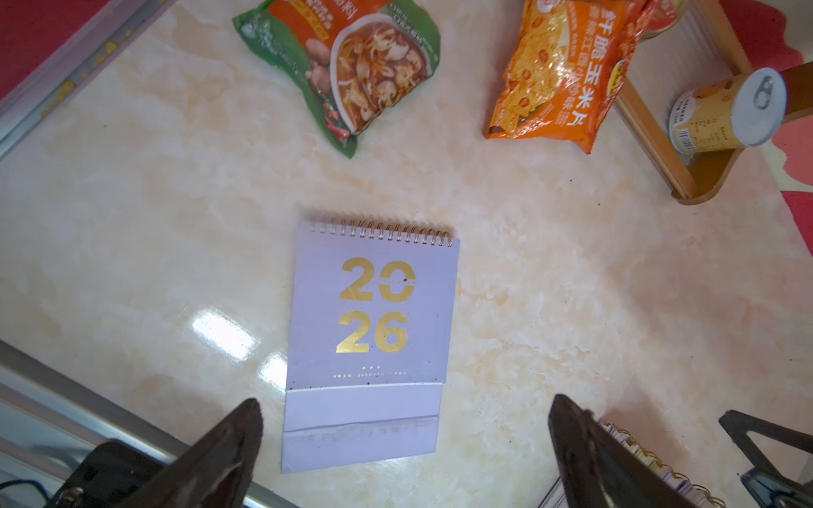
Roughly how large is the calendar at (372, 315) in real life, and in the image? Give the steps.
Actual size ≈ 22.0 cm
Edge pixels: (362, 461), (379, 222)
Apparent size = sqrt((379 - 362)^2 + (461 - 222)^2) = 240 px
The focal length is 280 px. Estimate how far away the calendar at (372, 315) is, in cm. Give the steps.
Distance = focal length * actual size / apparent size = 280 * 22.0 / 240 = 25.7 cm
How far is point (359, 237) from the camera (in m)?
0.251
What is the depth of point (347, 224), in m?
0.254
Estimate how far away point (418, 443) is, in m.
0.296
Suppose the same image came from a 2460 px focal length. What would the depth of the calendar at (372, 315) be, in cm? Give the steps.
Distance = focal length * actual size / apparent size = 2460 * 22.0 / 240 = 225.5 cm
